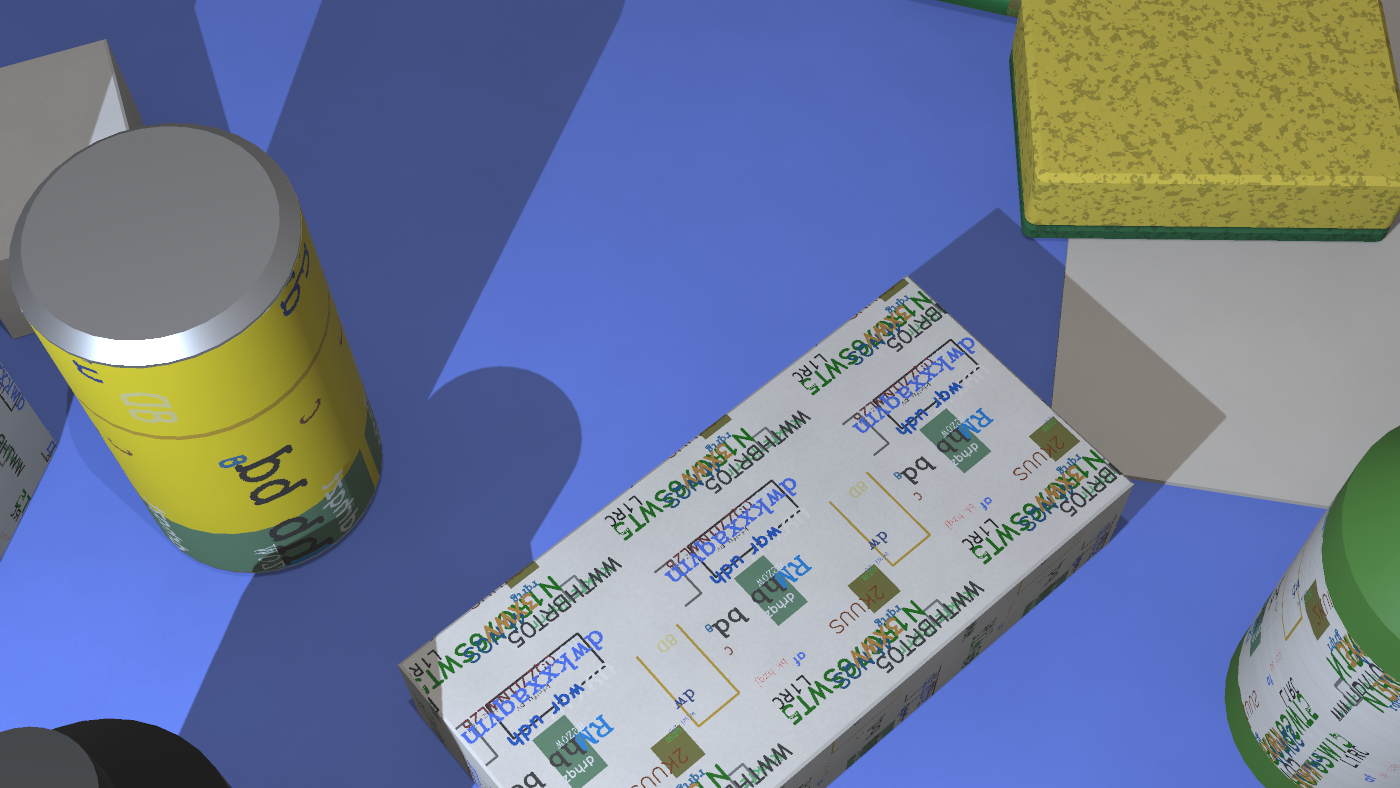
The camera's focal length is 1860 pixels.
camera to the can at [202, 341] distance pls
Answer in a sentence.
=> The can at [202, 341] appears at a camera distance of 407 mm.
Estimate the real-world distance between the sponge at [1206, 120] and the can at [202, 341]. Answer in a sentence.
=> As the crow flies, the sponge at [1206, 120] to the can at [202, 341] is 296 mm.
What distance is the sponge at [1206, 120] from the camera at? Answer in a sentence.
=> From the lens, the sponge at [1206, 120] is about 539 mm away.
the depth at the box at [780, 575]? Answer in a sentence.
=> The z-distance from the camera to the box at [780, 575] is 466 mm.
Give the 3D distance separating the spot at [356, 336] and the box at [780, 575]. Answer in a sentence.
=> A string stretched from the spot at [356, 336] to the box at [780, 575] would measure 158 mm.
